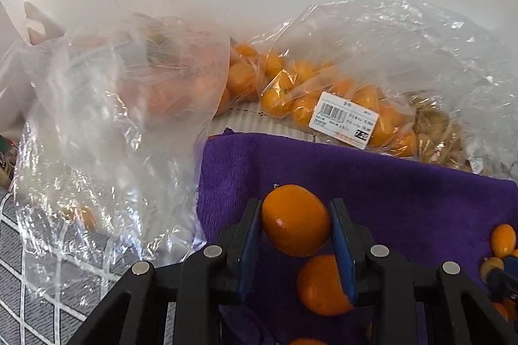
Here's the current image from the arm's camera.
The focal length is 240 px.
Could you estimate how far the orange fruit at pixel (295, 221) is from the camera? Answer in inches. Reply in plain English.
The z-distance from the camera to the orange fruit at pixel (295, 221) is 3.9 inches.
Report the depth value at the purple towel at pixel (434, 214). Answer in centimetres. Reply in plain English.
Relative to the camera, the purple towel at pixel (434, 214) sits at a depth of 19.6 centimetres.
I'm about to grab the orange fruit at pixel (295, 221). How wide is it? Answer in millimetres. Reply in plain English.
The real width of the orange fruit at pixel (295, 221) is roughly 29 millimetres.
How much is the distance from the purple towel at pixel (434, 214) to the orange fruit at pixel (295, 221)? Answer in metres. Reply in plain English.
The purple towel at pixel (434, 214) and the orange fruit at pixel (295, 221) sit about 0.165 metres from each other.
